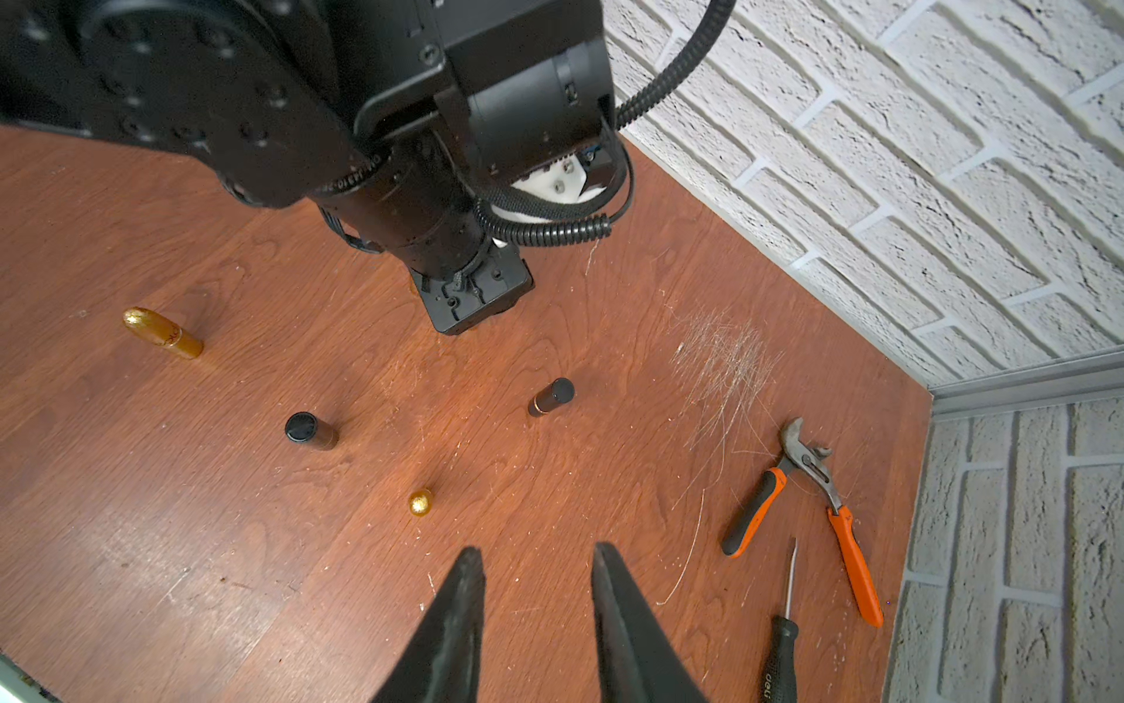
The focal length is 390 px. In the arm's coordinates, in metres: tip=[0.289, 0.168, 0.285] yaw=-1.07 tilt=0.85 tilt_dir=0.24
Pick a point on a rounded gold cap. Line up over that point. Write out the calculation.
Rounded gold cap: at (421, 504)
Going straight down, the gripper lands at: (457, 517)
Offset right in the picture ≈ -0.031 m
Offset up in the picture ≈ 0.011 m
Picture right, in the arm's axes = (cos(yaw), sin(yaw)) = (cos(-1.07), sin(-1.07)) = (0.480, -0.877)
Picture up, in the arm's axes = (-sin(yaw), cos(yaw)) = (0.877, 0.480)
Move = offset right × picture right + offset up × picture up = -0.031 × (0.480, -0.877) + 0.011 × (0.877, 0.480) = (-0.005, 0.032) m
Goal = tip + move = (0.289, 0.168) + (-0.005, 0.032) = (0.284, 0.200) m
Length of the move = √((-0.005)² + 0.032²) = 0.032 m
Lined up to begin with (within 0.02 m)? 0.032 ≥ 0.02, so no
